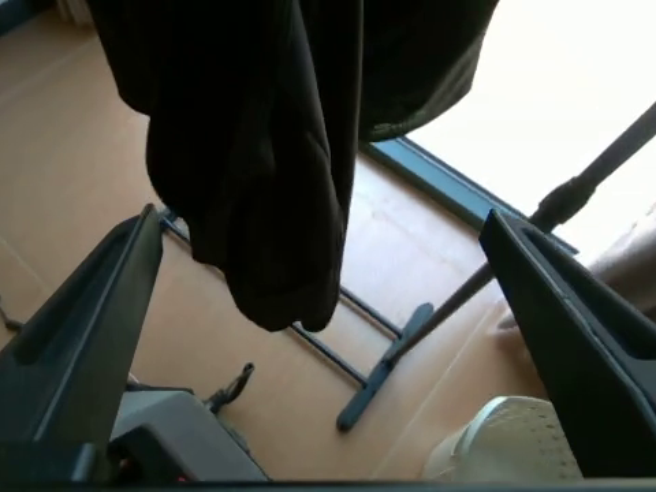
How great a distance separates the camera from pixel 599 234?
4.079 feet

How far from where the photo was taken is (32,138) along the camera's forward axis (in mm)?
1431

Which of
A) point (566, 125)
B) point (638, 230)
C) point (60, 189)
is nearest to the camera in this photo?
point (638, 230)

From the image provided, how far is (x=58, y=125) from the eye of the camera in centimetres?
146.1

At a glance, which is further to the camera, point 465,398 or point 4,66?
point 4,66

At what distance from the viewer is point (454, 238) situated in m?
1.36

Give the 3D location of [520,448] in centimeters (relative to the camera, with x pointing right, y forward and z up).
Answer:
(45.9, 110.1, -48.7)

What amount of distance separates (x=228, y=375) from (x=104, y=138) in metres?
0.91

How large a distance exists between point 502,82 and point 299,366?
875 mm

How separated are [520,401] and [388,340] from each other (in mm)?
437

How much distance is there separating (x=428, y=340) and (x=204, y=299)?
0.63m

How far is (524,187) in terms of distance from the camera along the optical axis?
1.30 metres

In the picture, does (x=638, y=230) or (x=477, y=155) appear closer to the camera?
(x=638, y=230)

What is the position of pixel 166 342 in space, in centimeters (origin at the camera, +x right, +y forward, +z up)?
(-44.1, 118.5, -26.3)

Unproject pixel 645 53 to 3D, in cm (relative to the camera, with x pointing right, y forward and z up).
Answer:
(59.6, 88.3, 36.1)

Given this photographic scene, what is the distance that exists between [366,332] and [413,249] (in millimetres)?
292

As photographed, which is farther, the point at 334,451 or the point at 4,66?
the point at 4,66

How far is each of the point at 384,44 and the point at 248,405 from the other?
924 millimetres

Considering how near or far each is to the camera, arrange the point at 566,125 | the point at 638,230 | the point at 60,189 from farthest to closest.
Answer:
the point at 60,189, the point at 566,125, the point at 638,230

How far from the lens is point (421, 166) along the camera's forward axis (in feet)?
4.51

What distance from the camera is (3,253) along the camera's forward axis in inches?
49.42

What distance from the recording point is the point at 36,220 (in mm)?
1306

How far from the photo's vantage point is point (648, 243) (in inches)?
30.46
